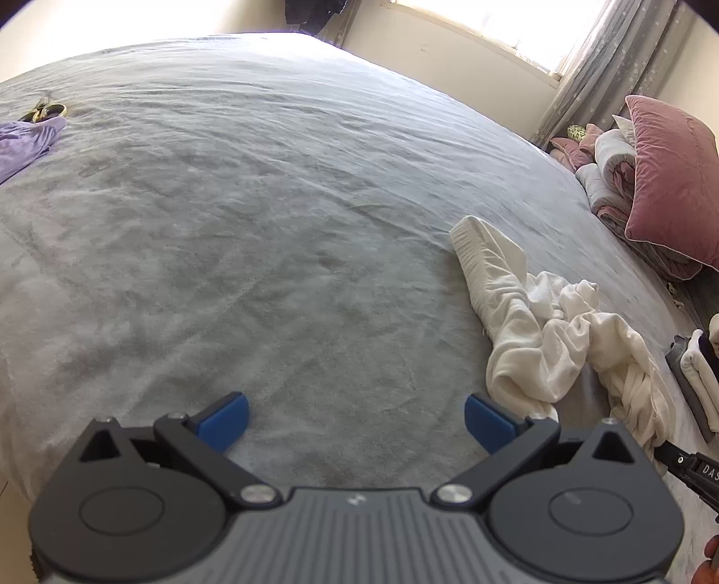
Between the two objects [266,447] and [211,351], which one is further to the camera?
[211,351]

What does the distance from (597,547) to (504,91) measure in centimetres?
269.7

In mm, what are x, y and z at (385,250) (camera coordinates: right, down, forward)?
(23, -54, 270)

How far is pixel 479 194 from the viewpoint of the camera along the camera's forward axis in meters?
0.452

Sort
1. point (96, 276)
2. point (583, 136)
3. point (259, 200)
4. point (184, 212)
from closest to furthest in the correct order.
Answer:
point (96, 276), point (184, 212), point (259, 200), point (583, 136)

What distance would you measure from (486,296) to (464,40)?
101.44 inches

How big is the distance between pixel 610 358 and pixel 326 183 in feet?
1.009

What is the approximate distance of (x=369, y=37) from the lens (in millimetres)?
1910

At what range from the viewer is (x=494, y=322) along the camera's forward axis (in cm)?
23.1

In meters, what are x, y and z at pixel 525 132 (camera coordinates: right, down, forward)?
(1.253, -1.372, 1.990)

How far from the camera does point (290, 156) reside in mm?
324

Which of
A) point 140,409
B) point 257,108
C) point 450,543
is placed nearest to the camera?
point 450,543

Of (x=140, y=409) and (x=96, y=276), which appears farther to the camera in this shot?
(x=96, y=276)

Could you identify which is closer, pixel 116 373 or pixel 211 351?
pixel 116 373

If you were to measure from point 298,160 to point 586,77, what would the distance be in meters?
2.457

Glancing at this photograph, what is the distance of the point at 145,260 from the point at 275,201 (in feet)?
0.396

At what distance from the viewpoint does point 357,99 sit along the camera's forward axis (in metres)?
0.599

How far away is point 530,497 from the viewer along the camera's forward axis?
0.182 ft

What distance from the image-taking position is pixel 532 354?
0.191 meters

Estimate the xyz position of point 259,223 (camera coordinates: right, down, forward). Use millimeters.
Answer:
(-72, -70, 236)

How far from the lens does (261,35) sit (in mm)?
1033

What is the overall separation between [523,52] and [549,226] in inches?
94.15

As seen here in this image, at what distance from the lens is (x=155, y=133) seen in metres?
0.276
